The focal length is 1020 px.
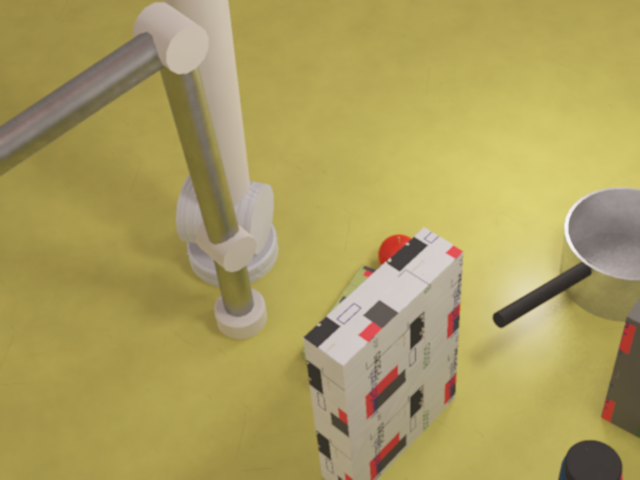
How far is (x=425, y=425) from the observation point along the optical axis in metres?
1.320

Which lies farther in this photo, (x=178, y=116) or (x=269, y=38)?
(x=269, y=38)

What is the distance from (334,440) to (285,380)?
0.220 meters

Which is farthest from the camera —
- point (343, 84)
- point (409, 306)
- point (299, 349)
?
point (343, 84)

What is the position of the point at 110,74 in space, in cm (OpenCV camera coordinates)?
(-21.4, -16.9, 104.9)

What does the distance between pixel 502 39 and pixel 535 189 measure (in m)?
0.376

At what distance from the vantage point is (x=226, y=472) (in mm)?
1307

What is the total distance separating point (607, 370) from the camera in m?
1.368

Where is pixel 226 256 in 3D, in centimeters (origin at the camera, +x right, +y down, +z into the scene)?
(-11.9, 2.1, 130.5)

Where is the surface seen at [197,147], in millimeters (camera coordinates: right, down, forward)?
(-140, -106, 1175)

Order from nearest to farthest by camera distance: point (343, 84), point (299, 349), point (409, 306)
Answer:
1. point (409, 306)
2. point (299, 349)
3. point (343, 84)

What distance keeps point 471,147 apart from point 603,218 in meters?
0.266

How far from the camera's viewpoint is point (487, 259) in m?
1.509

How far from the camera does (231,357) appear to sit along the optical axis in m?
1.424

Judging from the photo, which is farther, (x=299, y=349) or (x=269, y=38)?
(x=269, y=38)

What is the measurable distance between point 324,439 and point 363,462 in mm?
56

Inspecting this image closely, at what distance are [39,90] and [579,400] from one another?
1.089m

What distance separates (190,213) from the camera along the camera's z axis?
1441mm

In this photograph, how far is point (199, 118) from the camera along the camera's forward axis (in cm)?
114.6

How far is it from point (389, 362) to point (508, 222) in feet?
1.641

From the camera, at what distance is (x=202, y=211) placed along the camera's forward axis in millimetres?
1271

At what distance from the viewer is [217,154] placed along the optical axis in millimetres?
1203
